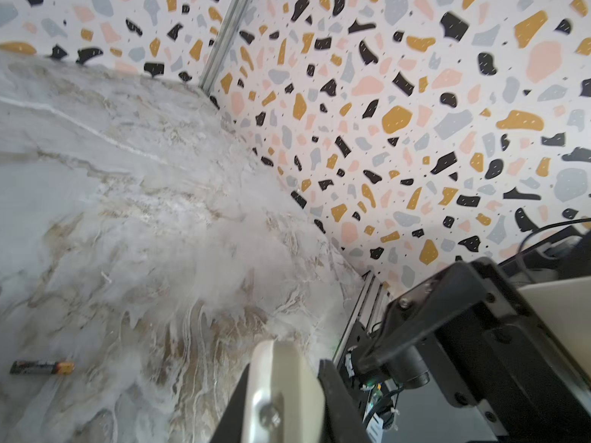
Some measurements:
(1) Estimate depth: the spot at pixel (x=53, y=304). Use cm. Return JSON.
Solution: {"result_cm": 25.3}
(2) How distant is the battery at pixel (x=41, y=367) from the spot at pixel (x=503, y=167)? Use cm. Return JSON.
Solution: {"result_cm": 80.0}
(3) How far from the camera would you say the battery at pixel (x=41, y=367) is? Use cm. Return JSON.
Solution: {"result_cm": 21.6}
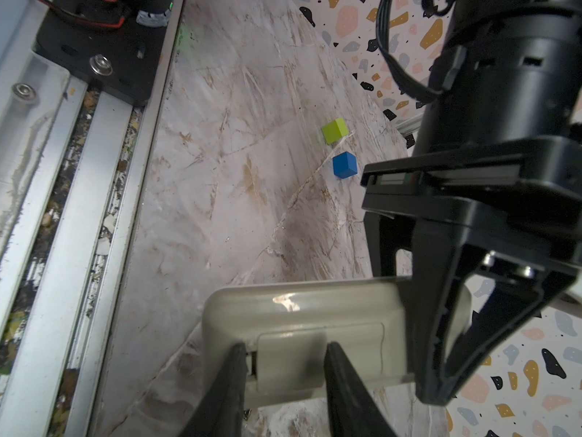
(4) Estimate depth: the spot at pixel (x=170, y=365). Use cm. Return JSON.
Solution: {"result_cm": 18.4}
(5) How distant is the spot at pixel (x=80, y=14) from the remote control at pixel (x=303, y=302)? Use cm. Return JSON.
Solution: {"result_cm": 24.9}
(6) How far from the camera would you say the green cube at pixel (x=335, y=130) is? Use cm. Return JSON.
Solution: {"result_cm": 41.1}
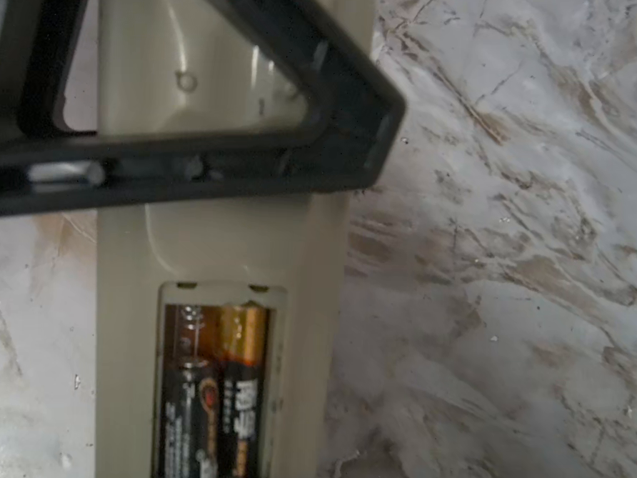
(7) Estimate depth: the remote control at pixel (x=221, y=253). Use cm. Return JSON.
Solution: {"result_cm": 8.5}
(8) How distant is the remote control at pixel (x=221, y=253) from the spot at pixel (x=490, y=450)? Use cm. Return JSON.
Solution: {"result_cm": 21.3}
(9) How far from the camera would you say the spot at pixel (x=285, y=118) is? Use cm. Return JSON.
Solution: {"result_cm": 8.1}
